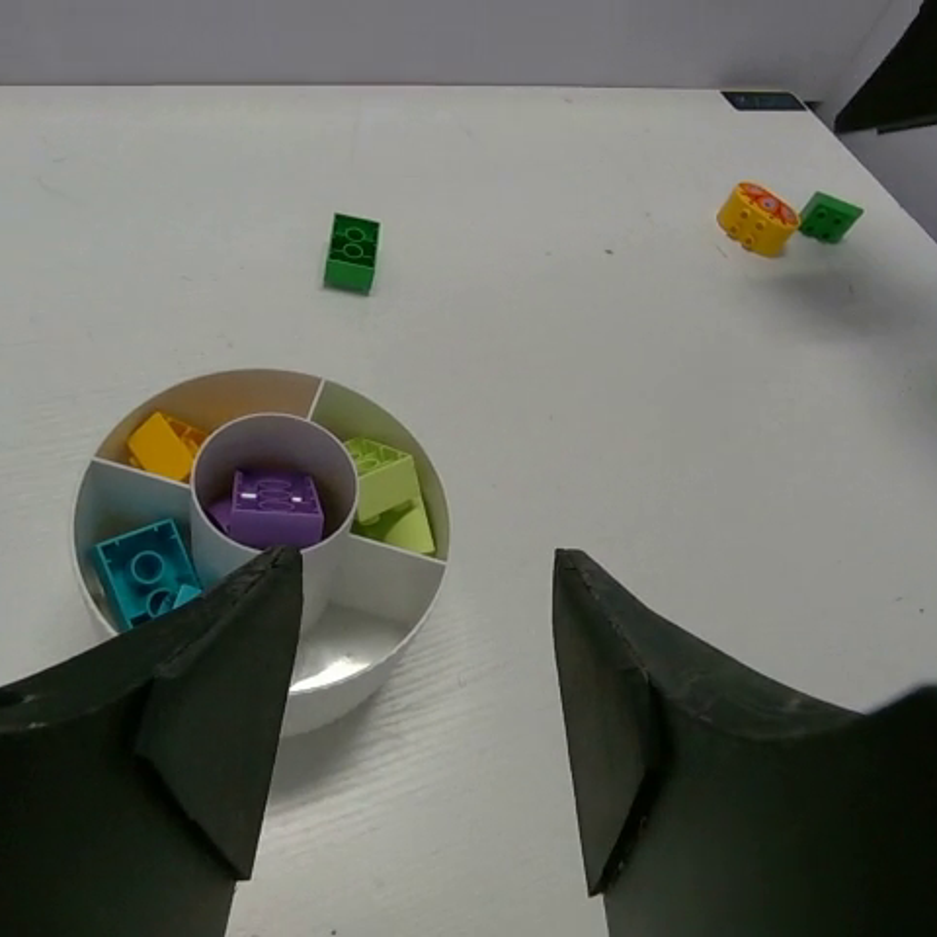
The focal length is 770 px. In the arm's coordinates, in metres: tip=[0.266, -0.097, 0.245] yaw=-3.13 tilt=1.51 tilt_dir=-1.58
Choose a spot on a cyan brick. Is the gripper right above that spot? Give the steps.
Cyan brick: at (149, 567)
Where the gripper would land: (300, 818)
Gap right in the image ≈ -0.078 m
Gap up in the image ≈ 0.078 m
Image right, in the arm's axes = (cos(yaw), sin(yaw)) = (cos(-3.13), sin(-3.13)) = (-1.000, -0.012)
Image up, in the arm's axes = (-sin(yaw), cos(yaw)) = (0.012, -1.000)
Move = gap right * image right + gap up * image up = -0.078 * (-1.000, -0.012) + 0.078 * (0.012, -1.000) = (0.079, -0.077) m
Target = tip + move = (0.266, -0.097) + (0.079, -0.077) = (0.345, -0.174) m
Distance to move = sqrt(0.079^2 + (-0.077)^2) = 0.110 m
Lined up (within 0.02 m)? 0.110 >= 0.02, so no
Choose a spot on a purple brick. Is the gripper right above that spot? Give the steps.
Purple brick: at (268, 506)
Where the gripper would land: (300, 818)
Gap right in the image ≈ -0.034 m
Gap up in the image ≈ 0.079 m
Image right, in the arm's axes = (cos(yaw), sin(yaw)) = (cos(-3.13), sin(-3.13)) = (-1.000, -0.012)
Image up, in the arm's axes = (-sin(yaw), cos(yaw)) = (0.012, -1.000)
Move = gap right * image right + gap up * image up = -0.034 * (-1.000, -0.012) + 0.079 * (0.012, -1.000) = (0.035, -0.079) m
Target = tip + move = (0.266, -0.097) + (0.035, -0.079) = (0.301, -0.176) m
Distance to move = sqrt(0.035^2 + (-0.079)^2) = 0.086 m
Lined up (within 0.02 m)? 0.086 >= 0.02, so no
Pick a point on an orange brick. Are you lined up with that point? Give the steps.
Orange brick: at (162, 446)
Where the gripper would land: (300, 818)
Gap right in the image ≈ -0.081 m
Gap up in the image ≈ 0.121 m
Image right, in the arm's axes = (cos(yaw), sin(yaw)) = (cos(-3.13), sin(-3.13)) = (-1.000, -0.012)
Image up, in the arm's axes = (-sin(yaw), cos(yaw)) = (0.012, -1.000)
Move = gap right * image right + gap up * image up = -0.081 * (-1.000, -0.012) + 0.121 * (0.012, -1.000) = (0.082, -0.120) m
Target = tip + move = (0.266, -0.097) + (0.082, -0.120) = (0.348, -0.217) m
Distance to move = sqrt(0.082^2 + (-0.120)^2) = 0.145 m
Lined up (within 0.02 m)? 0.145 >= 0.02, so no
